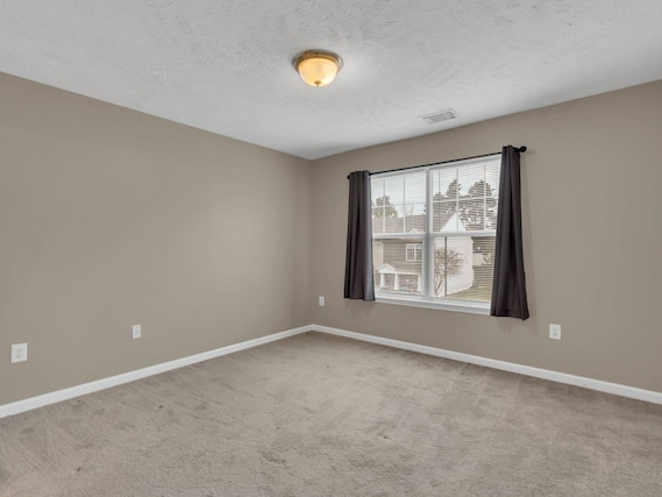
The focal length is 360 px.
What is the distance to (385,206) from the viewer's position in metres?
4.44

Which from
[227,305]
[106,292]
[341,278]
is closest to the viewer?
[106,292]

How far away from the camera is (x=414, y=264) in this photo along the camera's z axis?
13.8ft

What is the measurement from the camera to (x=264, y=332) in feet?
14.6

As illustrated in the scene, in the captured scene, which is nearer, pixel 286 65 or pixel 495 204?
pixel 286 65

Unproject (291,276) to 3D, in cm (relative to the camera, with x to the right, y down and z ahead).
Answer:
(-53, 37, 483)

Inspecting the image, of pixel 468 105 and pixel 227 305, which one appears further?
pixel 227 305

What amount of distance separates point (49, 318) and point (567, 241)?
4226 mm

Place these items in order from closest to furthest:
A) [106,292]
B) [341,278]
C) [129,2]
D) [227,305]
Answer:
[129,2], [106,292], [227,305], [341,278]

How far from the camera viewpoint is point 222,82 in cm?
274

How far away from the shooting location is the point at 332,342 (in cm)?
441

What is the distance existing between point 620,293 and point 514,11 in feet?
7.45

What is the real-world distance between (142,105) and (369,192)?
2.54 meters

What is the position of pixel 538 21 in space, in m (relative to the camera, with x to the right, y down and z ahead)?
(1.15, -1.26, 2.02)

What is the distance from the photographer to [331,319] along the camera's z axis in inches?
192

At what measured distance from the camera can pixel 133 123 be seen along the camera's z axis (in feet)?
10.7

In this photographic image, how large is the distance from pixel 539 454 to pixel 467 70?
2.49 meters

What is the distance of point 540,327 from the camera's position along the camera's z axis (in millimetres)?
3234

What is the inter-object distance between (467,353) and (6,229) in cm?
403

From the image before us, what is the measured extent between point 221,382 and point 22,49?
108 inches

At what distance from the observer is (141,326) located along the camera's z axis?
333 centimetres

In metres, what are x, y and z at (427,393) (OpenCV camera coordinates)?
(0.77, 1.17, 2.92)

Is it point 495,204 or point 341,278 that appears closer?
point 495,204
